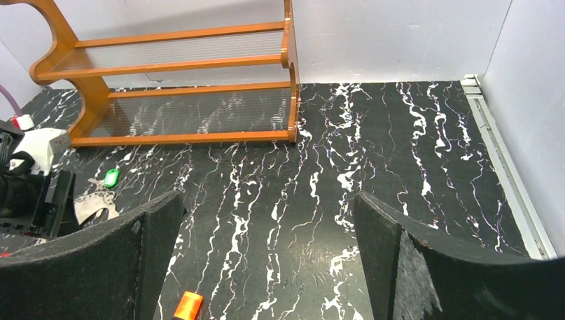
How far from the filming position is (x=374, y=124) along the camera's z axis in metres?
0.589

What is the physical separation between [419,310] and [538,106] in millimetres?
542

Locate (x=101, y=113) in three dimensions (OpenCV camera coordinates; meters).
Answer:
(-0.436, -0.113, 0.725)

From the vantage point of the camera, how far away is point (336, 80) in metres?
0.710

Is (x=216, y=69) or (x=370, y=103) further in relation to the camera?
(x=216, y=69)

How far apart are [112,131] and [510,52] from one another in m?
0.822

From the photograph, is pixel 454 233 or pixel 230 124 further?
pixel 230 124

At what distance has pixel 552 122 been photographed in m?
0.437

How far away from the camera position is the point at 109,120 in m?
0.711

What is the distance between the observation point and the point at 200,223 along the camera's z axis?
0.486 metres

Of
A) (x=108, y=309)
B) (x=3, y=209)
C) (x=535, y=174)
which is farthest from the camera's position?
(x=535, y=174)

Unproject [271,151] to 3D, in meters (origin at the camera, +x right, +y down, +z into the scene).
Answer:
(-0.020, -0.016, 0.575)

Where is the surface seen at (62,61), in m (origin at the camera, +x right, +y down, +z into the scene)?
(-0.450, -0.202, 0.614)

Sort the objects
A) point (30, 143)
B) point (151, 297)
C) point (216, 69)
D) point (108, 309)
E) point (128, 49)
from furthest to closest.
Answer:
point (216, 69)
point (128, 49)
point (30, 143)
point (151, 297)
point (108, 309)

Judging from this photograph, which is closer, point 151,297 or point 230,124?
point 151,297

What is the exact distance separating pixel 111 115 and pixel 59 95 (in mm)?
239

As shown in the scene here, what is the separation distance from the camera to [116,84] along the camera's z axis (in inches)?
32.23

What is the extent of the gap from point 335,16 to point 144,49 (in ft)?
1.289

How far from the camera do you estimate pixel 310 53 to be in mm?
683

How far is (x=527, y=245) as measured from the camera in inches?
15.57

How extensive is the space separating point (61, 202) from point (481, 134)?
0.687 metres

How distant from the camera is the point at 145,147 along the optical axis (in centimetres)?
63.1

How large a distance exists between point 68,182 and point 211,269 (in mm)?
247
